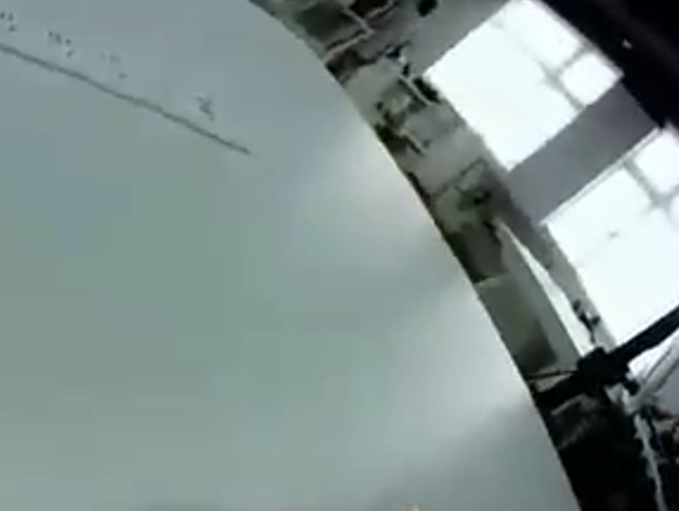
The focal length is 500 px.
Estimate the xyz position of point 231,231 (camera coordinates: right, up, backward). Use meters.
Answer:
(-0.061, 0.014, -0.280)

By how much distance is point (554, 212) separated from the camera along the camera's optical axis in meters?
4.631

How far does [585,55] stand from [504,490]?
18.193ft

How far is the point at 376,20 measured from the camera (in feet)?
10.325

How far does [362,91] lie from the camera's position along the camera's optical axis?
4085 mm

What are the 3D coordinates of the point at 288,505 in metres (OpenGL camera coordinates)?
(-0.018, -0.099, -0.183)

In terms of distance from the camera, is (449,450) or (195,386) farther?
(449,450)

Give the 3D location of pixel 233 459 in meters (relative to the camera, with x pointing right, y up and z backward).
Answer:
(-0.039, -0.078, -0.177)

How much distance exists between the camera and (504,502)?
0.360 m

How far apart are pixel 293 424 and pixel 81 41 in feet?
0.914

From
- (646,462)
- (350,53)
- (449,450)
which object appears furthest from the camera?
(350,53)

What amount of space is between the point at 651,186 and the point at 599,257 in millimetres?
903

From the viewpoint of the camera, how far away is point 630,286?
4111mm

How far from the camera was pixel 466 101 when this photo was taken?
5.323m

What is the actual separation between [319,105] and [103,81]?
428 mm

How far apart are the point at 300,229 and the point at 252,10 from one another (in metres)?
0.638

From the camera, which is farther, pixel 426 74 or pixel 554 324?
pixel 426 74

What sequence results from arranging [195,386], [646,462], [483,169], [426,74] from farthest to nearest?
[426,74] → [483,169] → [646,462] → [195,386]

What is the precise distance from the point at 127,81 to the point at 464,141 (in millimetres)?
5130

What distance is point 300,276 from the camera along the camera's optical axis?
313 millimetres

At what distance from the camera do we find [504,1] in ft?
16.849

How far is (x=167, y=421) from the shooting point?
163 millimetres

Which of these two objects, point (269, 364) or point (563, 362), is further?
point (563, 362)
